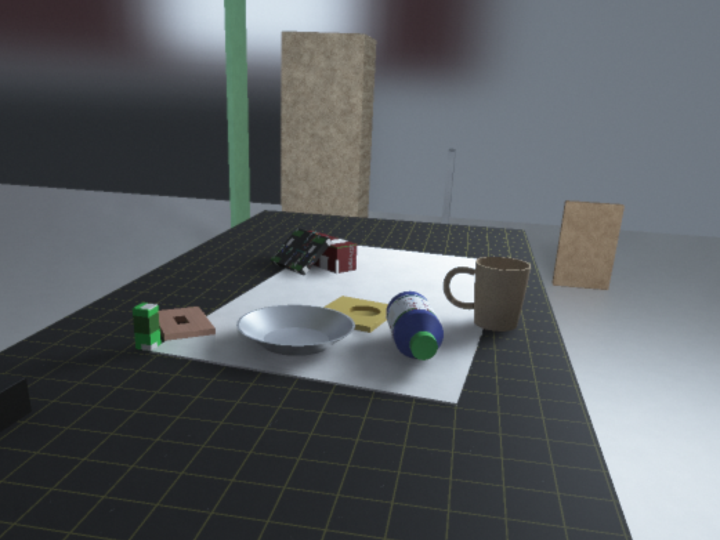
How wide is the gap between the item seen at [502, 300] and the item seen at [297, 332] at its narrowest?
15.3 centimeters.
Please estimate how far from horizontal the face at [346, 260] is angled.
90°.
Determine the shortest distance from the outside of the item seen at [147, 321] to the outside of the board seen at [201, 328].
1.3 centimeters.
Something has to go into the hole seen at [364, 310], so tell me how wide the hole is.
4.5 centimeters.
